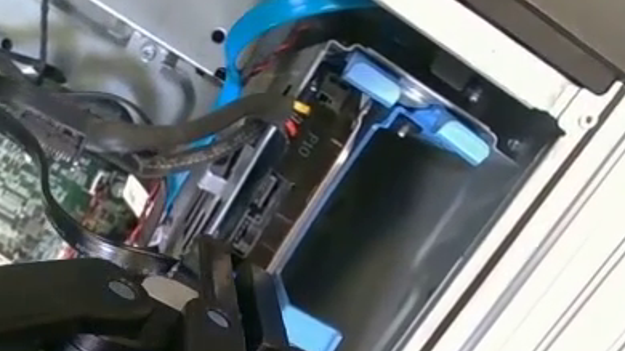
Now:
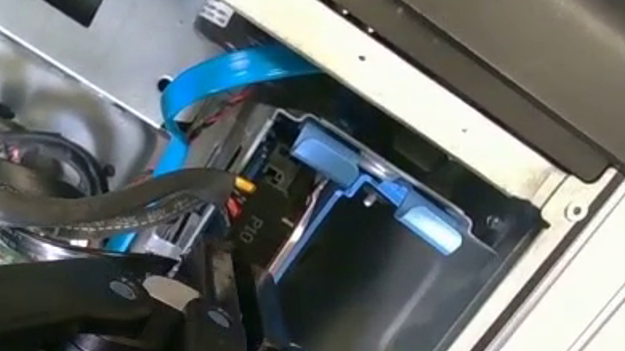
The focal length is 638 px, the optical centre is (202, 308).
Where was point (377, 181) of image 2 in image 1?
[410, 111]
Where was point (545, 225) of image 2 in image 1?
[561, 133]
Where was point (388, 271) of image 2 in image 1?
[417, 204]
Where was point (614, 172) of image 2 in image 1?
[620, 84]
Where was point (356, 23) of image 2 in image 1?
out of view
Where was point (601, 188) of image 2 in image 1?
[610, 99]
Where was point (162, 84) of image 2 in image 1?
[216, 35]
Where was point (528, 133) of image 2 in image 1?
[546, 52]
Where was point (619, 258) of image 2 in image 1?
out of view
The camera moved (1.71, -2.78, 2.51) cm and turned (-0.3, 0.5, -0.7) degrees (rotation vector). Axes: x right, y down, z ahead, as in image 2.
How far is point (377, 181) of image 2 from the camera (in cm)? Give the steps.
Match in image 1: (410, 111)
Lens distortion: small
Without the rotation = (410, 111) rotated by (0.3, -0.5, 0.7) degrees = (407, 110)
Shift in y = 110 - 181 = -71 px
Pixels from centre = 110 - 308 = -198 px
Depth = (focal length · move down - pixels from centre · move ahead) / shift = (638 · (-2.78) - (-198) · 2.51) / (-71) = (-1773.64 - (-496.98)) / (-71) = -1276.66 / (-71) = 18.0 cm
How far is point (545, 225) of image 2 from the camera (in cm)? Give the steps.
Match in image 1: (561, 133)
Lens distortion: small
Without the rotation = (561, 133) rotated by (0.3, -0.5, 0.7) degrees = (556, 135)
Shift in y = 135 - 225 = -90 px
Pixels from centre = 135 - 308 = -173 px
Depth = (focal length · move down - pixels from centre · move ahead) / shift = (638 · (-2.78) - (-173) · 2.51) / (-90) = (-1773.64 - (-434.23)) / (-90) = -1339.41 / (-90) = 14.9 cm
